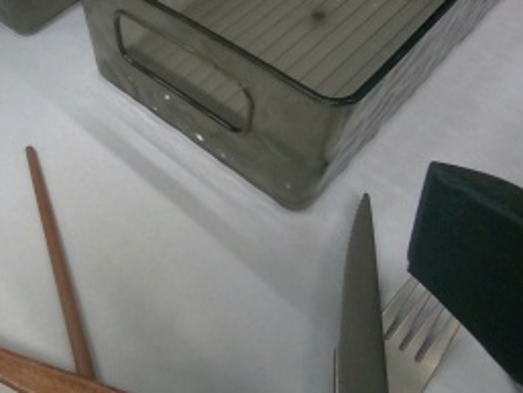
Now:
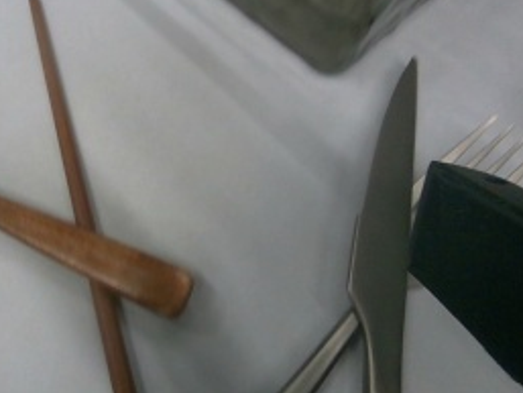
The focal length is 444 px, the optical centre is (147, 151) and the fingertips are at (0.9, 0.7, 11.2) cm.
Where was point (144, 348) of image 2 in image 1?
out of view
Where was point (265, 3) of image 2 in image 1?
[234, 151]
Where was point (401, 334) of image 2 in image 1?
out of view
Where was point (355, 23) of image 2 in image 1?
[313, 168]
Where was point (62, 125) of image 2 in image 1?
[59, 272]
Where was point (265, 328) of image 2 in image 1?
out of view
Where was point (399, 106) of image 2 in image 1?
[360, 231]
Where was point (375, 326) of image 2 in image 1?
out of view
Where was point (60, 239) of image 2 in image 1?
[62, 390]
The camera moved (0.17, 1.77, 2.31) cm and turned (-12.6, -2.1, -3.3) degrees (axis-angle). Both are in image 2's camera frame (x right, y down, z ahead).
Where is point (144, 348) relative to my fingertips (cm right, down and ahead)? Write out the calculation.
In image 1: out of view, so can't triangulate
Depth by eye ≈ 14.6 cm
Right of the camera = (x - centre x) × depth / focal length = (144 - 147) × 14.6 / 444 = -0.1 cm
Down from the camera = (y - centre y) × depth / focal length = (348 - 151) × 14.6 / 444 = 6.5 cm
Offset = (right, down, depth) - fingertips = (-0.1, 6.5, 14.6) - (0.9, 0.7, 11.2) = (-1.0, 5.8, 3.4) cm
Between the fingers? no
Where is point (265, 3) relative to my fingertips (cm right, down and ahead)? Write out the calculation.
In image 1: (234, 151)
Lens distortion: small
Corrected for the turn = (234, 151) rotated by (12.6, 2.1, 3.3) degrees = (256, 57)
Parallax in y = 57 - 3 = 54 px
Pixels from centre = 57 - 151 = -94 px
Depth = (focal length × move down - pixels from centre × move ahead) / parallax = (444 × 1.77 - (-94) × 2.31) / 54 = (785.88 - (-217.14)) / 54 = 1003.02 / 54 = 18.6 cm
Right of the camera = (x - centre x) × depth / focal length = (265 - 147) × 18.6 / 444 = 4.9 cm
Down from the camera = (y - centre y) × depth / focal length = (3 - 151) × 18.6 / 444 = -6.2 cm
Offset = (right, down, depth) - fingertips = (4.9, -6.2, 18.6) - (0.9, 0.7, 11.2) = (4.0, -6.9, 7.4) cm
Between the fingers? no
